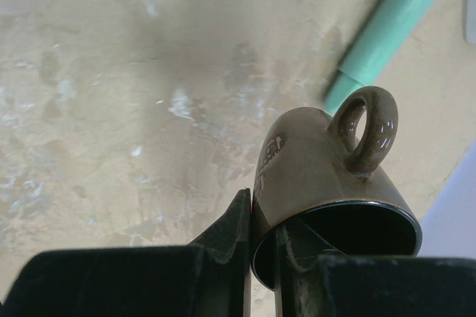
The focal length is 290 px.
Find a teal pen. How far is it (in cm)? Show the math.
Pixel: (400, 11)
Opposite edges: (357, 36), (389, 59)
Apparent size = sqrt((389 - 357)**2 + (59 - 36)**2) = 39 px
Real size ~ 3.3 cm
Distance from the camera = focal length * real size / apparent size = 290 * 3.3 / 39 = 24.5 cm
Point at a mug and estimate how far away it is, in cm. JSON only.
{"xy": [321, 181], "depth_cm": 10.0}
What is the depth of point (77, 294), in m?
0.031
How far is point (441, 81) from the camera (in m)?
0.366
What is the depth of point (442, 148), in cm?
48.9
